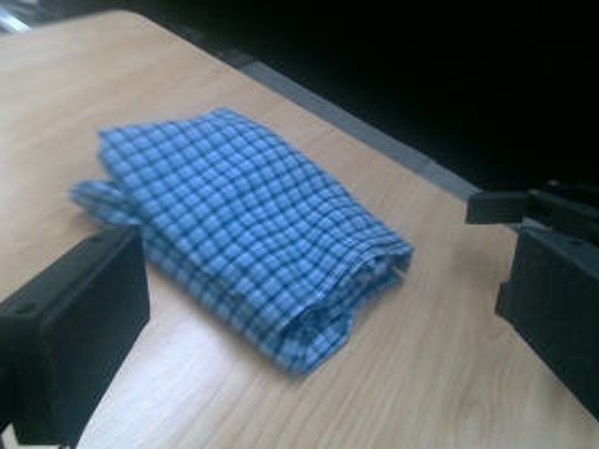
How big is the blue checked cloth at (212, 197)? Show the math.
True span: about 19.3 cm
Opposite edges: (123, 128), (356, 311)
Span in pixels = sqrt((356 - 123)^2 + (311 - 128)^2) = 296 px
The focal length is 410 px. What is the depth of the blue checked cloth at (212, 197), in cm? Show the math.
Depth = focal length * true span / span in pixels = 410 * 19.3 / 296 = 26.7 cm
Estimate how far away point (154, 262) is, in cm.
24.8
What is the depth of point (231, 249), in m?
0.237
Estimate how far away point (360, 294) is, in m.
0.274
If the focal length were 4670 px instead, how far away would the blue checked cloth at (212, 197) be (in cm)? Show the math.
Depth = focal length * true span / span in pixels = 4670 * 19.3 / 296 = 304.5 cm
